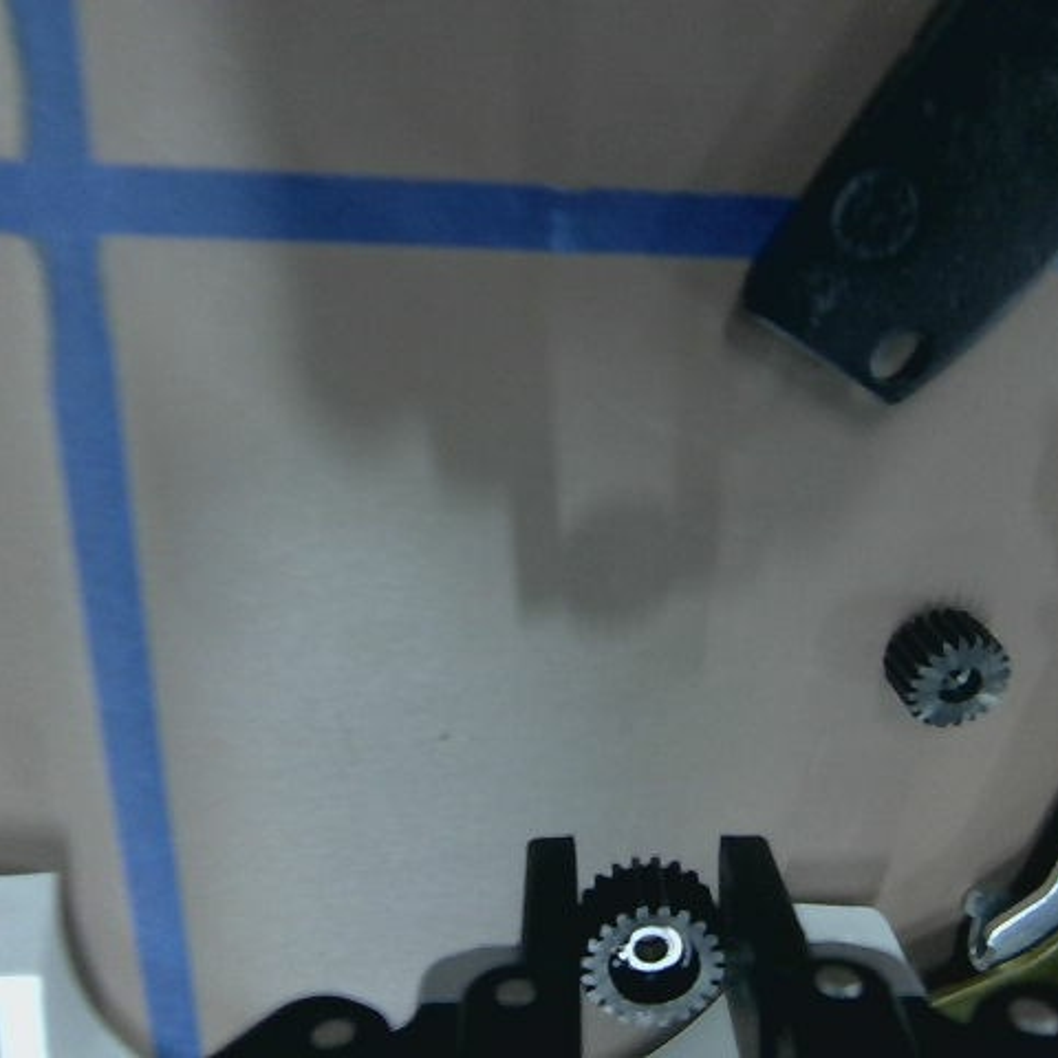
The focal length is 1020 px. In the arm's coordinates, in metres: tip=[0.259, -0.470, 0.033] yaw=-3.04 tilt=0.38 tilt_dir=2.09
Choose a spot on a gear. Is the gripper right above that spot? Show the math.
Gear: at (946, 666)
Going straight down, the gripper lands at: (647, 899)
Error right in the image ≈ 0.067 m
Error up in the image ≈ 0.011 m
Image right, in the arm's axes = (cos(yaw), sin(yaw)) = (cos(-3.04), sin(-3.04)) = (-0.995, -0.101)
Image up, in the arm's axes = (-sin(yaw), cos(yaw)) = (0.101, -0.995)
Move = error right · image right + error up · image up = 0.067 · (-0.995, -0.101) + 0.011 · (0.101, -0.995) = (-0.066, -0.018) m
Goal = tip + move = (0.259, -0.470) + (-0.066, -0.018) = (0.193, -0.488) m
Length of the move = √((-0.066)² + (-0.018)²) = 0.068 m
Lined up (within 0.02 m)? 0.068 ≥ 0.02, so no
